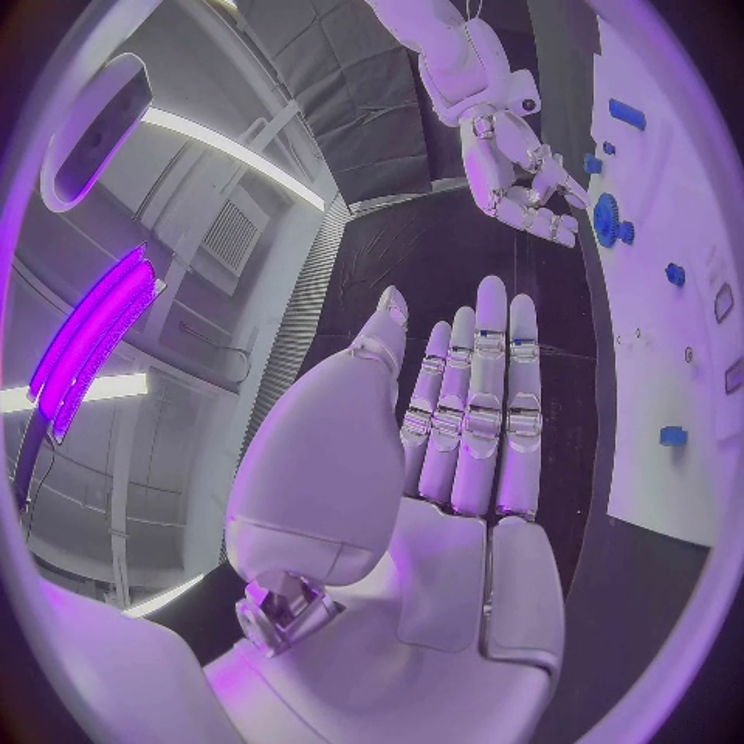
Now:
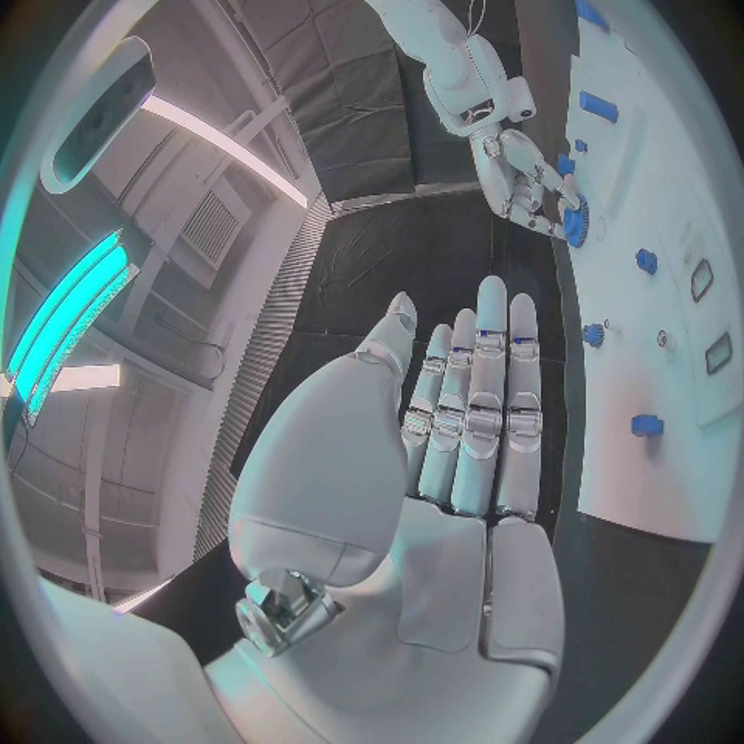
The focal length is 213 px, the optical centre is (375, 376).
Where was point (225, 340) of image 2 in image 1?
[249, 344]
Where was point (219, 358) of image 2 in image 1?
[244, 362]
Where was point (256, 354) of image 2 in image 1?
[281, 357]
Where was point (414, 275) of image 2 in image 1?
[435, 274]
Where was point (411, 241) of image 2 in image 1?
[431, 239]
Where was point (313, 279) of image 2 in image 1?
[335, 281]
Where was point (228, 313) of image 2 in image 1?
[251, 318]
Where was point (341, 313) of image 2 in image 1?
[364, 315]
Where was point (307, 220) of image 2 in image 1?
[326, 223]
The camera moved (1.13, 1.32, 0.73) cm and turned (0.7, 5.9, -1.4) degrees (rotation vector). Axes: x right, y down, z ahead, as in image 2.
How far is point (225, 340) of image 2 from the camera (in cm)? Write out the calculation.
Match in image 1: (249, 344)
Lens distortion: too large to triangulate
Depth ≈ 145.3 cm
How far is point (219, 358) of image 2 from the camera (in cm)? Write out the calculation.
Match in image 1: (244, 362)
Lens distortion: too large to triangulate
Depth ≈ 141.7 cm
